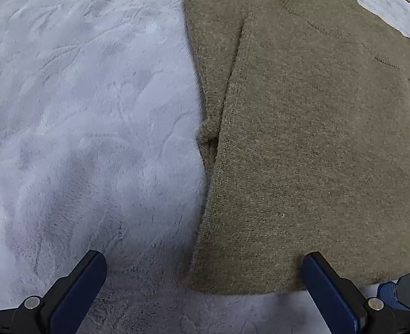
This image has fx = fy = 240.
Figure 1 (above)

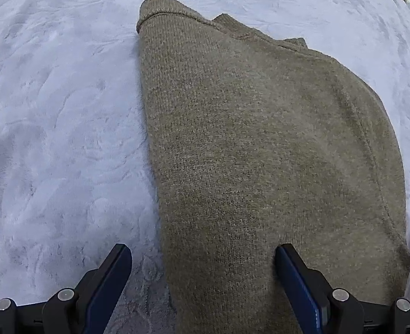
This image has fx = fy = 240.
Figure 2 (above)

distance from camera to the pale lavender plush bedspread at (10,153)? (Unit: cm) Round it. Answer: The pale lavender plush bedspread at (10,153) lies at roughly 12 centimetres from the camera.
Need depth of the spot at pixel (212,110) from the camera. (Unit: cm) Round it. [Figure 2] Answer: The spot at pixel (212,110) appears at a camera distance of 12 centimetres.
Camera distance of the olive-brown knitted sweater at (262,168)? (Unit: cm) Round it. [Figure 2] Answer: Along the camera's viewing axis, the olive-brown knitted sweater at (262,168) is 11 centimetres out.
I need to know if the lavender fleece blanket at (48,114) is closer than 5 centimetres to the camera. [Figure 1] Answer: no
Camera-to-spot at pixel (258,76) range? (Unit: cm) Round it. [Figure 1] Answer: Relative to the camera, the spot at pixel (258,76) sits at a depth of 13 centimetres.
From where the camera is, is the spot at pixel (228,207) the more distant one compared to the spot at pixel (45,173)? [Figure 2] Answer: no
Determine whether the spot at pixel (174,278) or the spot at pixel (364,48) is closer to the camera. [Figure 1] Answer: Of the spot at pixel (174,278) and the spot at pixel (364,48), the lower depth value goes to the spot at pixel (174,278).
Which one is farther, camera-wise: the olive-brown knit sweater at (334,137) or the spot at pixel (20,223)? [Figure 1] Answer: For the olive-brown knit sweater at (334,137) versus the spot at pixel (20,223), the deeper object is the olive-brown knit sweater at (334,137).
